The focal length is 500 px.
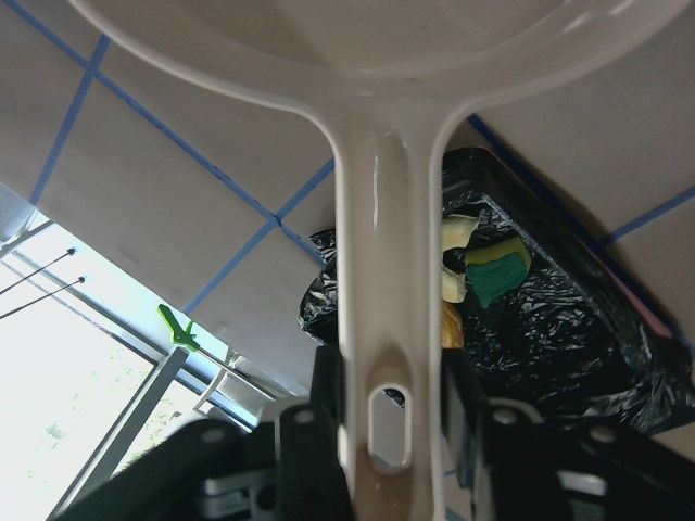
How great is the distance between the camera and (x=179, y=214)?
55.8 cm

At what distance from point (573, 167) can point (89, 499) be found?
0.442 m

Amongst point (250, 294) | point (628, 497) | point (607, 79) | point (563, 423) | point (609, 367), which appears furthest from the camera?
point (250, 294)

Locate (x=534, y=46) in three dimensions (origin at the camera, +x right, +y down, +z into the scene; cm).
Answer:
(6.1, -7.2, 16.8)

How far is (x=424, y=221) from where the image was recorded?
149 mm

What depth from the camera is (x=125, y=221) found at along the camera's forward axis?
582 millimetres

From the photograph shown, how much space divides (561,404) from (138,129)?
52.3cm

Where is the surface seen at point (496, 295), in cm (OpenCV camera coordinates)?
(13.6, 3.4, 47.4)

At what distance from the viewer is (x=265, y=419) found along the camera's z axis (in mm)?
111

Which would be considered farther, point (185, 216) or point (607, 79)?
point (185, 216)

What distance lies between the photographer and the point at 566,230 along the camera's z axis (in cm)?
43.1

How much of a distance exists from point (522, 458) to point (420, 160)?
0.287ft

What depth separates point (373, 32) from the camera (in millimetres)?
183

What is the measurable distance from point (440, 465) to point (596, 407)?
439 mm

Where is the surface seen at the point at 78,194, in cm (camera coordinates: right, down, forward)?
(-31.3, -7.4, 57.4)

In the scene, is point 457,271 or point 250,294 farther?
point 250,294

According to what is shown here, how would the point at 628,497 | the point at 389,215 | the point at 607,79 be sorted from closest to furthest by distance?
the point at 628,497 → the point at 389,215 → the point at 607,79

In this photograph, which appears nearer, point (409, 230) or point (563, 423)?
point (409, 230)

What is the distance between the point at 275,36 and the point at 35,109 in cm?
46.0

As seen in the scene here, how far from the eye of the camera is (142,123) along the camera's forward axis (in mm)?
503

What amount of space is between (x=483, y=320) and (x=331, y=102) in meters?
0.398

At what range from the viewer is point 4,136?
54.9cm

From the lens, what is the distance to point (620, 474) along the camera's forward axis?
9.6cm
